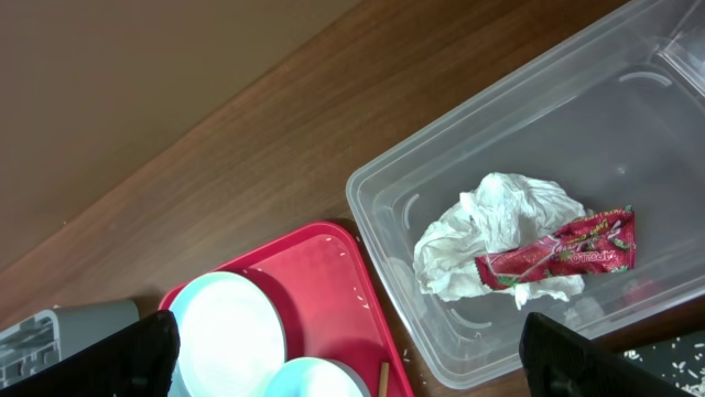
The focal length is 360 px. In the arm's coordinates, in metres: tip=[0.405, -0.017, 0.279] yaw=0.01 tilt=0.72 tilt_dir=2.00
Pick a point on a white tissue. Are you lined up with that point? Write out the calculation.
White tissue: at (518, 207)
Where the gripper would land if lowered vertically: (444, 291)
Gap right in the picture ≈ 0.069 m
Gap up in the picture ≈ 0.074 m
Picture right, in the arm's axes = (cos(yaw), sin(yaw)) = (cos(0.01), sin(0.01)) = (1.000, 0.010)
Picture up, in the arm's axes = (-sin(yaw), cos(yaw)) = (-0.010, 1.000)
Move = gap right · picture right + gap up · picture up = 0.069 · (1.000, 0.010) + 0.074 · (-0.010, 1.000) = (0.068, 0.075) m
New position = tip + move = (0.405, -0.017) + (0.068, 0.075) = (0.473, 0.058) m
Distance to move = √(0.068² + 0.075²) = 0.101 m
Lined up (within 0.02 m)? 0.101 ≥ 0.02, so no
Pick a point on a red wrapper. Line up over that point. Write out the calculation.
Red wrapper: at (590, 247)
Where the gripper would land if lowered vertically: (444, 291)
Gap right in the picture ≈ 0.121 m
Gap up in the picture ≈ 0.038 m
Picture right, in the arm's axes = (cos(yaw), sin(yaw)) = (cos(0.01), sin(0.01)) = (1.000, 0.010)
Picture up, in the arm's axes = (-sin(yaw), cos(yaw)) = (-0.010, 1.000)
Move = gap right · picture right + gap up · picture up = 0.121 · (1.000, 0.010) + 0.038 · (-0.010, 1.000) = (0.121, 0.039) m
New position = tip + move = (0.405, -0.017) + (0.121, 0.039) = (0.526, 0.022) m
Distance to move = √(0.121² + 0.039²) = 0.127 m
Lined up before the move (within 0.02 m)? 0.127 ≥ 0.02, so no
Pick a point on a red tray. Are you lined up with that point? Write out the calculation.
Red tray: at (306, 270)
Where the gripper would land if lowered vertically: (444, 291)
Gap right in the picture ≈ -0.158 m
Gap up in the picture ≈ 0.019 m
Picture right, in the arm's axes = (cos(yaw), sin(yaw)) = (cos(0.01), sin(0.01)) = (1.000, 0.010)
Picture up, in the arm's axes = (-sin(yaw), cos(yaw)) = (-0.010, 1.000)
Move = gap right · picture right + gap up · picture up = -0.158 · (1.000, 0.010) + 0.019 · (-0.010, 1.000) = (-0.158, 0.017) m
New position = tip + move = (0.405, -0.017) + (-0.158, 0.017) = (0.247, 0.000) m
Distance to move = √((-0.158)² + 0.017²) = 0.159 m
Lined up (within 0.02 m)? 0.159 ≥ 0.02, so no
